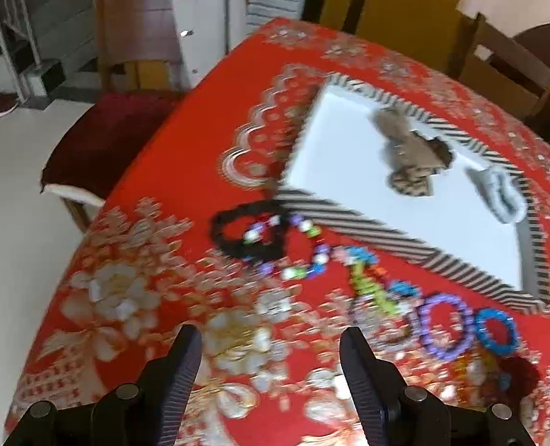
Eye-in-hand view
Does point (x=105, y=219) lie farther from the camera than point (x=47, y=220)? Answer: no
Compute the depth of point (x=390, y=26) in camera coordinates. Answer in a sentence. Answer: Relative to the camera, point (x=390, y=26) sits at a depth of 0.842m.
What's the distance to point (x=317, y=277) from the camera position? Tell me briefly. Answer: The photo places point (x=317, y=277) at a depth of 0.249m.
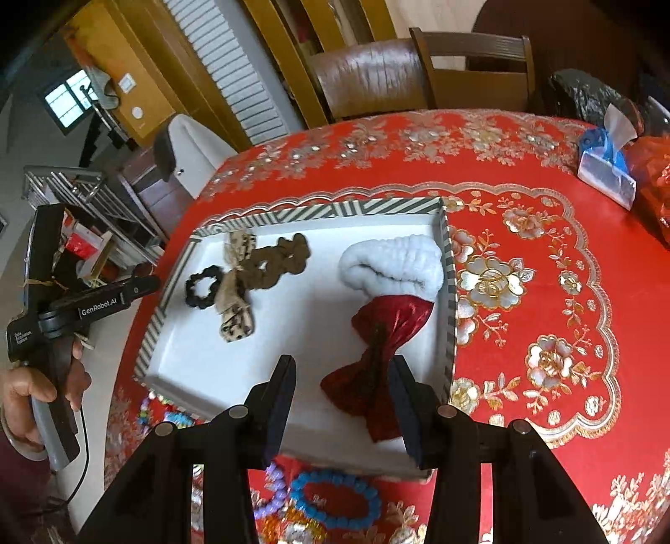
Does point (x=411, y=389) lie farther from the camera than point (x=485, y=268)? Answer: no
Compute the depth of the red tablecloth located at (x=544, y=293) in camera coordinates. Answer in a sentence. Answer: Relative to the camera, the red tablecloth located at (x=544, y=293) sits at a depth of 0.176m.
What's the distance to the red velvet bow located at (x=377, y=360) from the camera position? Answer in a sentence. Answer: The photo places the red velvet bow located at (x=377, y=360) at a depth of 0.181m.
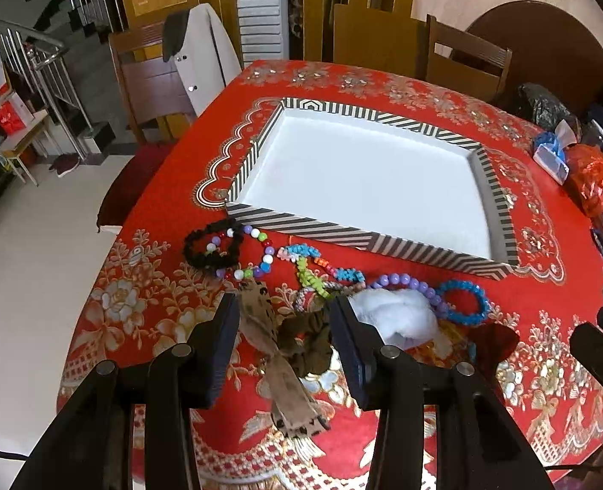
Does point (x=176, y=87) lie farther from the camera than the white puff located at (x=398, y=315)? Answer: yes
Compute the depth of point (x=481, y=156) in camera coordinates. Answer in a sentence. Answer: Relative to the camera, point (x=481, y=156) sits at a depth of 0.324m.
What's the distance to point (x=181, y=121) from the camera position? Tell me briefly. Answer: The photo places point (x=181, y=121) at a depth of 1.178m.
